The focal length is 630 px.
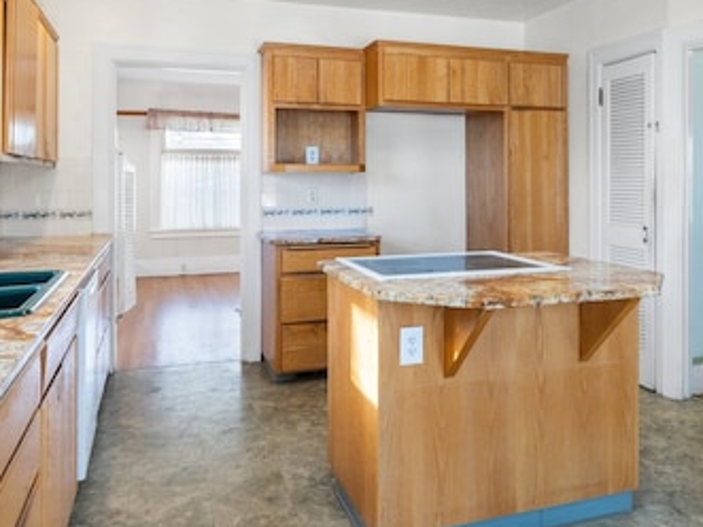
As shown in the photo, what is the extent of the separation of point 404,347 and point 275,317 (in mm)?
2179

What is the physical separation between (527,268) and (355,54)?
2.50m

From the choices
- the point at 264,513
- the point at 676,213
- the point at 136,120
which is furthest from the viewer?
the point at 136,120

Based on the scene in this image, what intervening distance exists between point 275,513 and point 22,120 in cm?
213

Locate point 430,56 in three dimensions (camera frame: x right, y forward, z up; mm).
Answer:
(544, 4166, 1421)

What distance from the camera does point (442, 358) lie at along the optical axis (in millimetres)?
2166

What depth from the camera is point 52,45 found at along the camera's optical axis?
3858 millimetres

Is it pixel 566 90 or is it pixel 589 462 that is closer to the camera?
pixel 589 462

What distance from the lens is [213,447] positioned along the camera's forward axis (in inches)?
126

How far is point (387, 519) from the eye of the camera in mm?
2150

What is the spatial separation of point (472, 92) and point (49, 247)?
110 inches

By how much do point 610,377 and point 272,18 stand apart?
3.37 metres

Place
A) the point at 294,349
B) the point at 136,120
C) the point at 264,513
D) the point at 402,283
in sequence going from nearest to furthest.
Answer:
the point at 402,283 → the point at 264,513 → the point at 294,349 → the point at 136,120

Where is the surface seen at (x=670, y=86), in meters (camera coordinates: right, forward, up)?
(1.86, 3.46, 1.03)

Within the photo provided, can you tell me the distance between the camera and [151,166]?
852 cm

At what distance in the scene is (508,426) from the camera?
2.25 meters

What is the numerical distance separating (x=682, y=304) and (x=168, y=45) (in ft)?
12.1

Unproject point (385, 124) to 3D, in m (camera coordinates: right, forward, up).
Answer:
(0.27, 4.76, 1.08)

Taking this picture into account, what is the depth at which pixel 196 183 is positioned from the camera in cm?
875

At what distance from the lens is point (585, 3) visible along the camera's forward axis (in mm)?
4137

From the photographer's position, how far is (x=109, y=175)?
4298 millimetres

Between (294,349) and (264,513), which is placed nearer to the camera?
(264,513)

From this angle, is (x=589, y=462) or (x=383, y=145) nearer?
(x=589, y=462)
